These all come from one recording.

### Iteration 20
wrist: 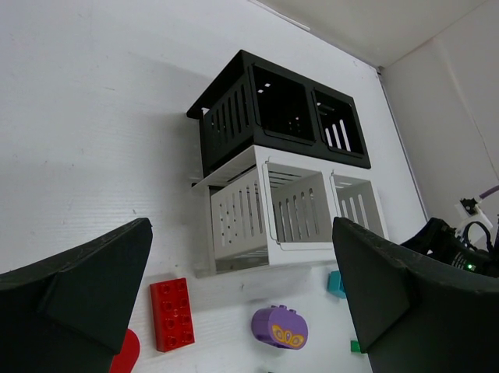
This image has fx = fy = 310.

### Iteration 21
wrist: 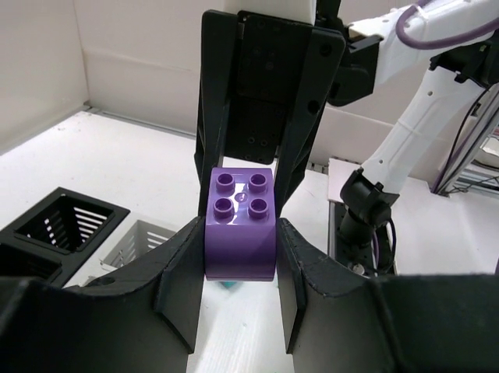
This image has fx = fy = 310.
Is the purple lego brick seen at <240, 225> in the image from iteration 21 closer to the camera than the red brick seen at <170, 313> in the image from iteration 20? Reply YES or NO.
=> YES
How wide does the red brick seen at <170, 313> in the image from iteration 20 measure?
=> approx. 1.4 inches
